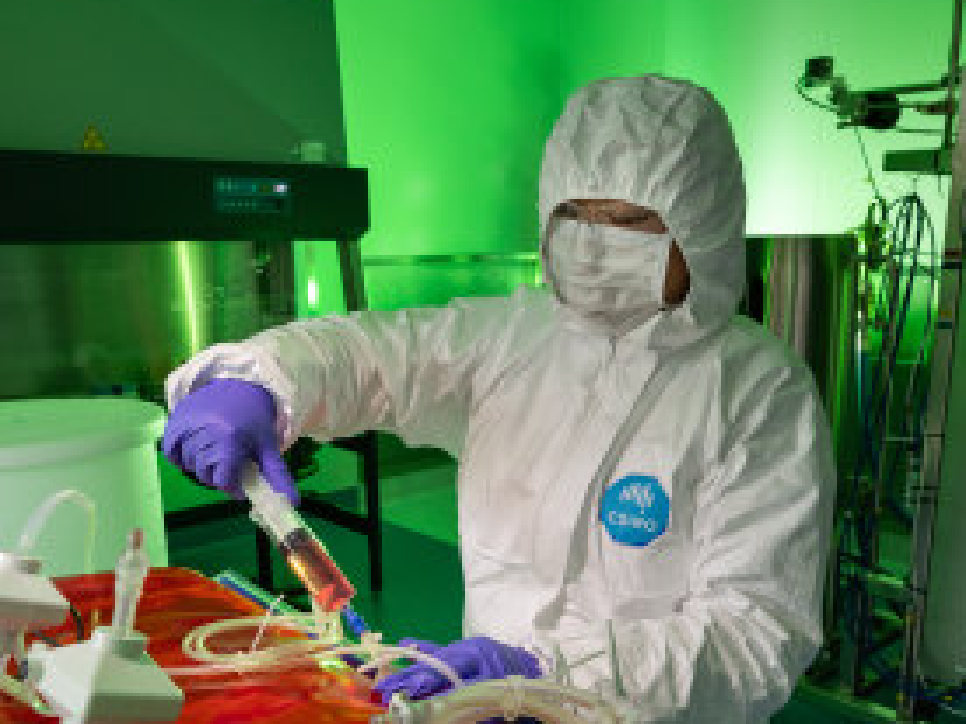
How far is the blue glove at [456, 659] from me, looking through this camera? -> 107.2 centimetres
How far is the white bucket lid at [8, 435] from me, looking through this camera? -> 125.7 centimetres
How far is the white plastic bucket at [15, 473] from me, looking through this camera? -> 122.0 centimetres
